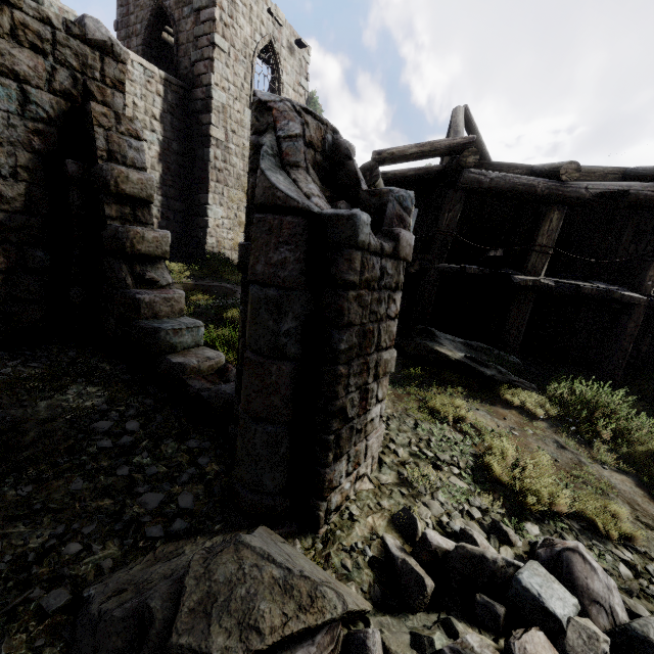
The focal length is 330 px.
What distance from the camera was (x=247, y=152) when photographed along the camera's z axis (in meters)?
13.9

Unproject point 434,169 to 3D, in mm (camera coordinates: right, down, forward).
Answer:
(3400, -4979, 10312)

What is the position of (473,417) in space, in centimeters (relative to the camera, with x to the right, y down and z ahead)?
(247, 152, 551)

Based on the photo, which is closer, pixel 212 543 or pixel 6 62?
pixel 212 543

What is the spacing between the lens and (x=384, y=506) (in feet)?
11.9

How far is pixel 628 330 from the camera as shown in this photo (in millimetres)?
7598

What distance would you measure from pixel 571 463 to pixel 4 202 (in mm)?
9637

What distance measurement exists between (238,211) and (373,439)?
1273cm

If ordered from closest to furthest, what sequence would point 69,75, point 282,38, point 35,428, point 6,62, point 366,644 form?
point 366,644, point 35,428, point 6,62, point 69,75, point 282,38

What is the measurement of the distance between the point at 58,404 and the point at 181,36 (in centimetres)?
1463

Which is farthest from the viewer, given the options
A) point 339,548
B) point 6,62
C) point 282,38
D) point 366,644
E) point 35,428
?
point 282,38

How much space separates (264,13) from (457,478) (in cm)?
1790

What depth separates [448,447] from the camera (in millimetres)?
4895

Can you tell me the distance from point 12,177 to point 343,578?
6988 millimetres

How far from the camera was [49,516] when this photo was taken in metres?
2.83

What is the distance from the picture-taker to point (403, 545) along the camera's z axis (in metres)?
3.24

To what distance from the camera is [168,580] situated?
2.04 meters

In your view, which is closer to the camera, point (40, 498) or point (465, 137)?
point (40, 498)

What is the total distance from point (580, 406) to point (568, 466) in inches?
80.6

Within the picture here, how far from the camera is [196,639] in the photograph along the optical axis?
1.74m

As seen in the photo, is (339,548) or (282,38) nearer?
(339,548)

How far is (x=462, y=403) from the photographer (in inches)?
235

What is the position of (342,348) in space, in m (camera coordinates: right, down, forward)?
(0.14, 0.19, 2.83)
